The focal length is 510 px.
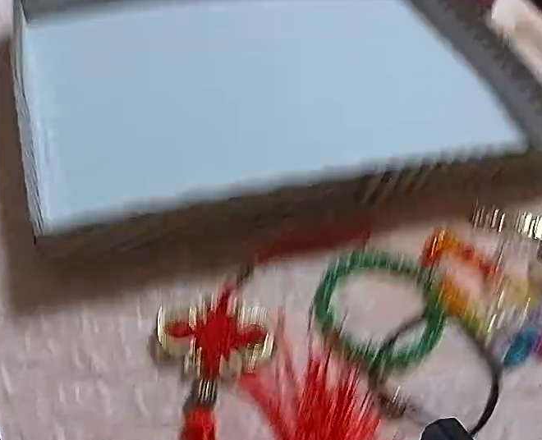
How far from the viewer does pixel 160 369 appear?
192 millimetres

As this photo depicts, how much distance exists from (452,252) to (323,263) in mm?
73

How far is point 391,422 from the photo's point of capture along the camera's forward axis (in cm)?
19.6

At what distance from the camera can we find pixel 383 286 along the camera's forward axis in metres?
0.233

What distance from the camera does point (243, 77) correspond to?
0.974ft

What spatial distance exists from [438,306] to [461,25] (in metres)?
0.270

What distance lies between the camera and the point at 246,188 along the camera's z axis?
0.673ft

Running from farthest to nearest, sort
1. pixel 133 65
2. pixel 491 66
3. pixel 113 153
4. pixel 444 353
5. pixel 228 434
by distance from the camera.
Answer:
pixel 491 66
pixel 133 65
pixel 113 153
pixel 444 353
pixel 228 434

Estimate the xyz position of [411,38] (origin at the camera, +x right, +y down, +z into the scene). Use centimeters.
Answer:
(10.9, -14.0, 36.2)

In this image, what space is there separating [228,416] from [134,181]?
0.121 m

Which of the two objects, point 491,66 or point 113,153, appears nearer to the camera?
point 113,153

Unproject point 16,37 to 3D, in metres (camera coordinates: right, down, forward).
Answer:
(-0.145, -0.113, 0.258)

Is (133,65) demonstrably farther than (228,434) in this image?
Yes

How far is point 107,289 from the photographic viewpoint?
0.681 feet

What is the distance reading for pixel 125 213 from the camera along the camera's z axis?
0.190 m

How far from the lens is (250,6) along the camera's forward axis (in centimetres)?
34.7

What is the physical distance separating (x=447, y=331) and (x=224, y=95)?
175 millimetres

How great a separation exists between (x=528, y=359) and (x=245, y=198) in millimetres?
161

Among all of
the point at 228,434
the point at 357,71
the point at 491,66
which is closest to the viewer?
the point at 228,434

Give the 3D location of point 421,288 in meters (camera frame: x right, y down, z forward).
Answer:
(0.073, 0.031, 0.237)

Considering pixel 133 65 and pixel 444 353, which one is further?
pixel 133 65

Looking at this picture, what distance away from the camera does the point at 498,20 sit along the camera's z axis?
430 millimetres

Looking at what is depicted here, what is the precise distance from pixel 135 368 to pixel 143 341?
12 mm
